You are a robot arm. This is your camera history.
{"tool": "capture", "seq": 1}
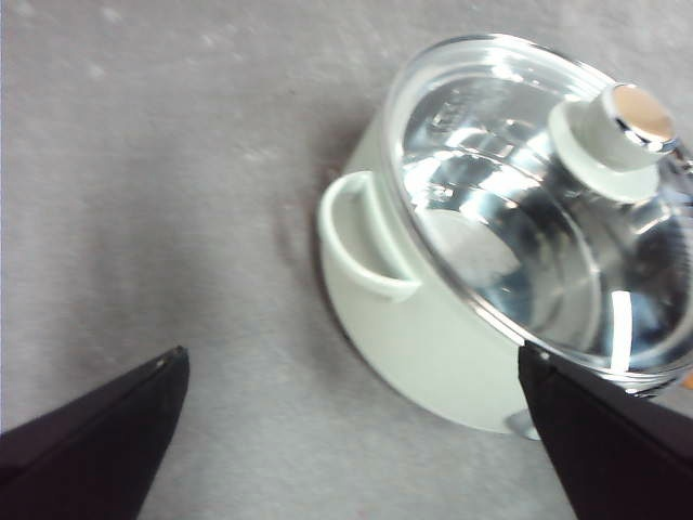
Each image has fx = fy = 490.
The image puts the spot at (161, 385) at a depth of 11.3cm.
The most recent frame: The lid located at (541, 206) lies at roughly 41.0cm from the camera.
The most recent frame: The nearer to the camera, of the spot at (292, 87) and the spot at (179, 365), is the spot at (179, 365).
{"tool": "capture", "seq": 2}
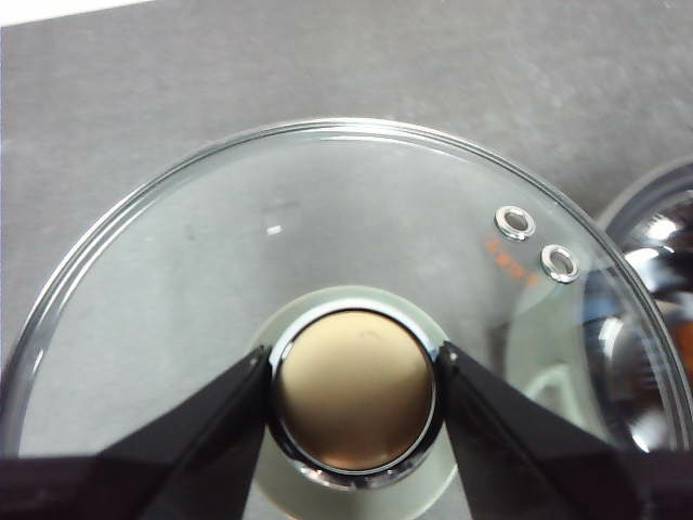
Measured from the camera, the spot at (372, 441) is 10.8cm away.
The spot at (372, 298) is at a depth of 12.1cm.
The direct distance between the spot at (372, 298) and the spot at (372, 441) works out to 3.3cm.
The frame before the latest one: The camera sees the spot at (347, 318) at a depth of 31.4cm.
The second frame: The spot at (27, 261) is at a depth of 41.6cm.
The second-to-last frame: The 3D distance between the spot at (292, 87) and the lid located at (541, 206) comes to 24.9cm.
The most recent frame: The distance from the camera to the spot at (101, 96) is 48.6cm.
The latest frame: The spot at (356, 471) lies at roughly 10.7cm from the camera.
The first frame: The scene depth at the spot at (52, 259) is 31.5cm.
